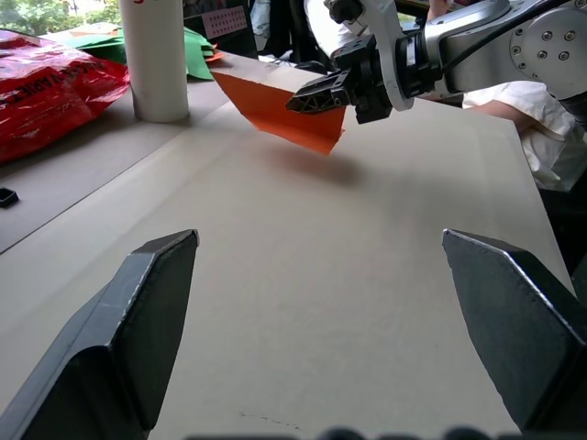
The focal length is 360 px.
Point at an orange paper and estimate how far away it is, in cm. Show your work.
Pixel: (260, 103)
Opposite edges: (231, 100), (340, 133)
Size in pixels = √((340 − 231)² + (133 − 100)²) = 114 px
Real size ≈ 12.6 cm
Distance = focal length × real size ÷ size in pixels = 360 × 12.6 ÷ 114 = 39.8 cm
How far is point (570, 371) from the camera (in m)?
0.063
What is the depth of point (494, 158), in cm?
44.5
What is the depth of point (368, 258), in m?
0.279
